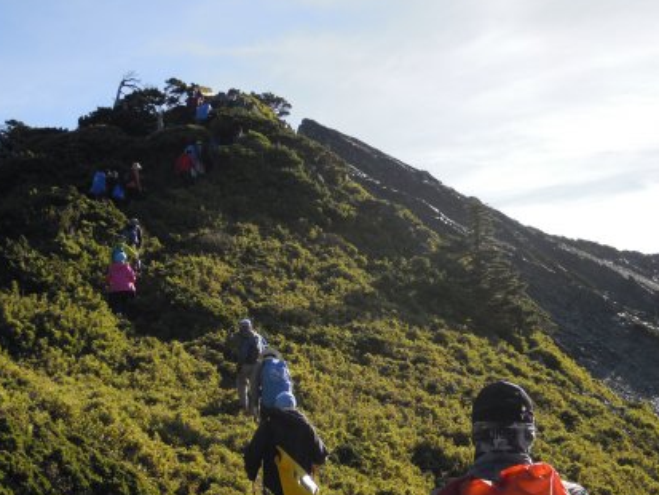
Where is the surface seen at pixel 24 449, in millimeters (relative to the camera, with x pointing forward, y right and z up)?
(7198, -3022, -2001)

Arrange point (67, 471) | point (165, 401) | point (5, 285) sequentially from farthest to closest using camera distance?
1. point (5, 285)
2. point (165, 401)
3. point (67, 471)

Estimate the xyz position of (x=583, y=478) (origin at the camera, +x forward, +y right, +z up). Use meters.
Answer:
(16.44, 5.59, -5.09)

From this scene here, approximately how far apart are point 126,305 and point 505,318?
14.4 meters

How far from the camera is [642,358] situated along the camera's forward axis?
1290 inches

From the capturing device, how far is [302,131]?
5542 centimetres

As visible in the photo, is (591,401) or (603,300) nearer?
(591,401)

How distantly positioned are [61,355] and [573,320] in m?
26.3

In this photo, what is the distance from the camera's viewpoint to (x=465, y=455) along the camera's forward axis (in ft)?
49.4

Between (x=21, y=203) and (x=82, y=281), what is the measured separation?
6.03 metres

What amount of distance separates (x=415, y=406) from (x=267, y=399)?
8321mm

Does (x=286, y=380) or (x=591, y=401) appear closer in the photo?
(x=286, y=380)

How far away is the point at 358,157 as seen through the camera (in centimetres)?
5092

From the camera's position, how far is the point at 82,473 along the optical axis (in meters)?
6.96

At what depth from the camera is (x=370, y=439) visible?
14.5 meters

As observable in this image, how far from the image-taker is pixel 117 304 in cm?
1827

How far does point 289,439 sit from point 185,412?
464 centimetres

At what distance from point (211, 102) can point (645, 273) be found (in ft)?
104

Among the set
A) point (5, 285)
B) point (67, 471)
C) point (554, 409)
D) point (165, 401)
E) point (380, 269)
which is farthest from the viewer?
point (380, 269)

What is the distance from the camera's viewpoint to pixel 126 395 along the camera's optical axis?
13.1 meters

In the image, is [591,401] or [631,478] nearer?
[631,478]

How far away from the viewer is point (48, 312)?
51.4 ft

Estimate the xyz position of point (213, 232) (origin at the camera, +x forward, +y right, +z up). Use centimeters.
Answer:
(2490, -394, 51)
